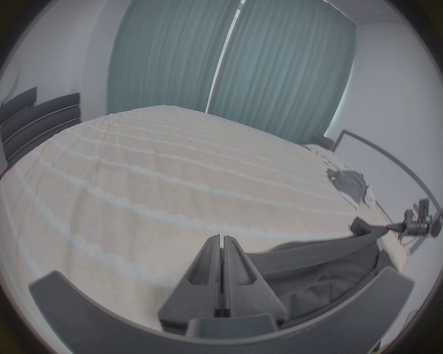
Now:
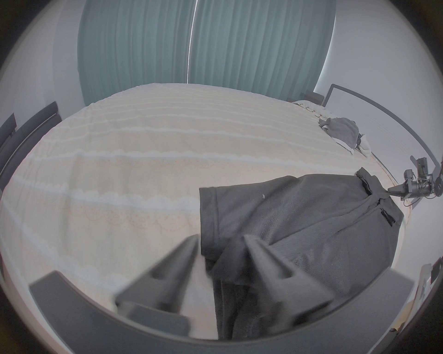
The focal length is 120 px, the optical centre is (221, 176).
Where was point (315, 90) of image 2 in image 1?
[325, 135]
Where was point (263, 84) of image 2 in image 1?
[278, 122]
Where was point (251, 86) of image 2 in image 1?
[265, 124]
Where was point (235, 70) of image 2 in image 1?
[252, 107]
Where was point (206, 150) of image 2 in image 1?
[216, 219]
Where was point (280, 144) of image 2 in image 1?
[289, 211]
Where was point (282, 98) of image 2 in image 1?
[293, 139]
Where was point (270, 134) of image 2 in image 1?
[281, 196]
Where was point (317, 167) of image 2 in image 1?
[321, 238]
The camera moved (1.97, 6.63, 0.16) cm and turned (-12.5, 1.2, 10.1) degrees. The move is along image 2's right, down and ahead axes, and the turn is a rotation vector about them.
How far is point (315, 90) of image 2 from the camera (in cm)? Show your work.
In image 1: (325, 135)
Lens distortion: too large to triangulate
Depth by eye: about 122.6 cm
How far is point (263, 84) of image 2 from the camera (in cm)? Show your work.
In image 1: (278, 122)
Lens distortion: too large to triangulate
Depth by eye: about 123.4 cm
